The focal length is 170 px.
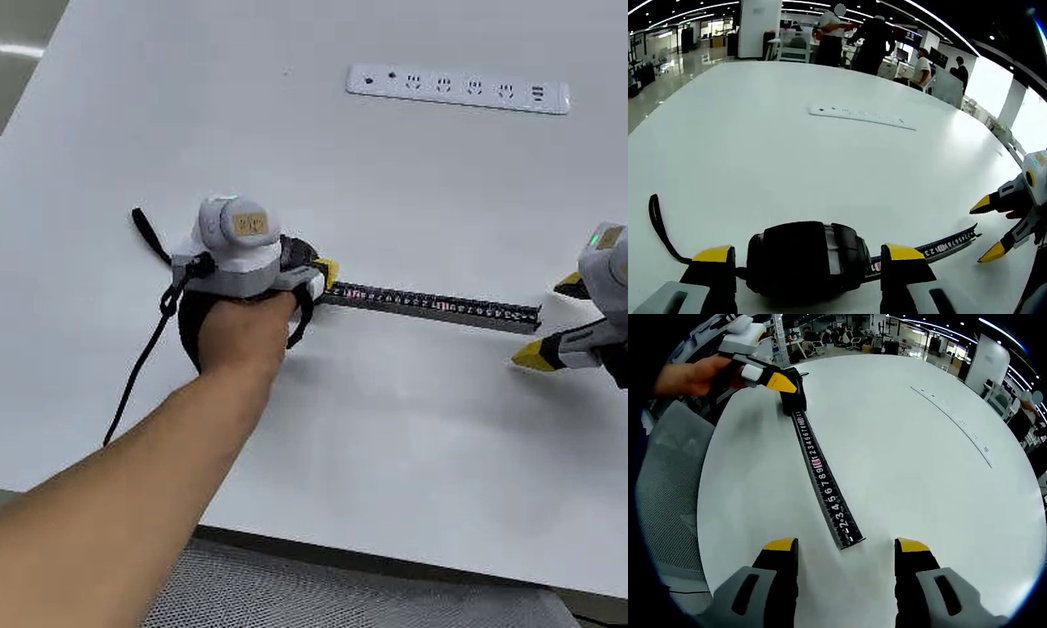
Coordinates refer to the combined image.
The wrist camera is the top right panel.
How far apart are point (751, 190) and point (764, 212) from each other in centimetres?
3.6

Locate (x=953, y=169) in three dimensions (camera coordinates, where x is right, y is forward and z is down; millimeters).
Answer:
(284, 355, 28)

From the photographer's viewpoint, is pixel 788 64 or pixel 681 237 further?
pixel 788 64

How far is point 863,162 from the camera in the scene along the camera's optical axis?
28.5 centimetres

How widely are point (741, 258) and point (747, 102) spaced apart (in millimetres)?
337

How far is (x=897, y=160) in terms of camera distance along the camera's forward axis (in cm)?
31.6

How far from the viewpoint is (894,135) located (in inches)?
15.30

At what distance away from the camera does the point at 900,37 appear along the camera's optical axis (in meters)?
2.951

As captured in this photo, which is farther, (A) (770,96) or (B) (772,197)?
(A) (770,96)

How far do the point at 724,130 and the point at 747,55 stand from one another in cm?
522.0

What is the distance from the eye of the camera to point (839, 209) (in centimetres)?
20.4

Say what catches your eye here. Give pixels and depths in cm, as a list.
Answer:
- black tape measure case (806, 258): 7.1 cm

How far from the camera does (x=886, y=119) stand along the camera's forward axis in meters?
0.444

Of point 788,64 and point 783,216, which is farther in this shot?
point 788,64

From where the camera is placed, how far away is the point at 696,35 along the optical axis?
3196 millimetres

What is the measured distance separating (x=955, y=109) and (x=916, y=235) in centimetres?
121.7

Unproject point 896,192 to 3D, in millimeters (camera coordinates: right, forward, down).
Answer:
(91, 251, 53)

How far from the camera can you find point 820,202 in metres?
0.205
